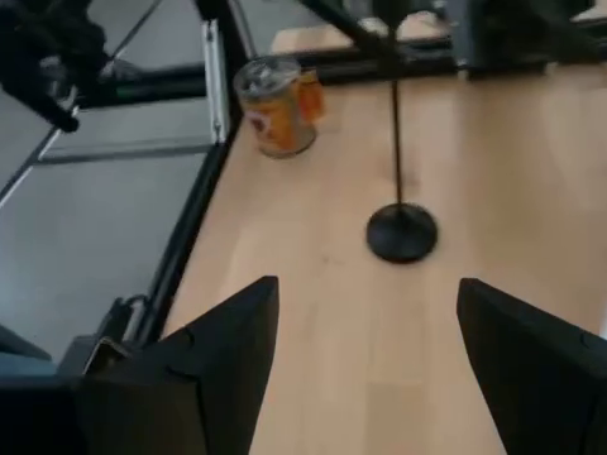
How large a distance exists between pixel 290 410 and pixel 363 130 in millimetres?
327

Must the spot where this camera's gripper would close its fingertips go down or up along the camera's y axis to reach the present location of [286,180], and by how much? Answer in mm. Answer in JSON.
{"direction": "up", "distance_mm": 72}

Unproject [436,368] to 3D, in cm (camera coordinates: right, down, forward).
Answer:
(10.0, 10.6, 30.1)

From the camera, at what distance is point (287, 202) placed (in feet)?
1.47

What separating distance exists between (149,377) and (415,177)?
0.40 meters

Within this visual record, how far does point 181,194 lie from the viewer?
5.652 ft

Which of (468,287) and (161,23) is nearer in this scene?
(468,287)

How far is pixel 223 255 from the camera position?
16.57 inches

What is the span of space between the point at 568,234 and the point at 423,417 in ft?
0.68

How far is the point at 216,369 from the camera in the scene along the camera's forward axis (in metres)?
0.07

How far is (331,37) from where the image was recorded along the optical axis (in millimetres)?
659

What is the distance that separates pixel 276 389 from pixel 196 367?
0.28m

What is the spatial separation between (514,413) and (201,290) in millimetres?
352

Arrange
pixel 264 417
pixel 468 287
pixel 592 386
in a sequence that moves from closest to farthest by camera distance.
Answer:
1. pixel 592 386
2. pixel 468 287
3. pixel 264 417

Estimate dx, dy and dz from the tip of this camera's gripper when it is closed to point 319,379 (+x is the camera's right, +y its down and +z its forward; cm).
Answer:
(-0.6, 9.9, 20.9)

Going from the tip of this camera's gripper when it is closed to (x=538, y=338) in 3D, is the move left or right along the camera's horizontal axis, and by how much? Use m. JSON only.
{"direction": "right", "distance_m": 0.022}

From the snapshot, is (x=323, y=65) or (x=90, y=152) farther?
(x=90, y=152)

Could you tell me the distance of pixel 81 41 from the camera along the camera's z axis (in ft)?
1.95

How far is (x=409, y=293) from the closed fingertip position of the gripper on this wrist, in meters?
0.25

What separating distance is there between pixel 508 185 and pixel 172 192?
1.54 m

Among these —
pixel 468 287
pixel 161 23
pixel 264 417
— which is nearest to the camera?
pixel 468 287

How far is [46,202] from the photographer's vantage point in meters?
1.91

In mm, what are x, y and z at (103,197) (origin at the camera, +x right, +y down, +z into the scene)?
(-862, -129, 1837)

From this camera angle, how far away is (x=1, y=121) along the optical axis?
2.51m

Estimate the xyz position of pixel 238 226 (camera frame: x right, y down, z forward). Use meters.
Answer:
(-0.068, -0.001, 0.442)

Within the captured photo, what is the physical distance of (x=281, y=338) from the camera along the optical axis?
0.35 m

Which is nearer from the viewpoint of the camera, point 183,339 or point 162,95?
point 183,339
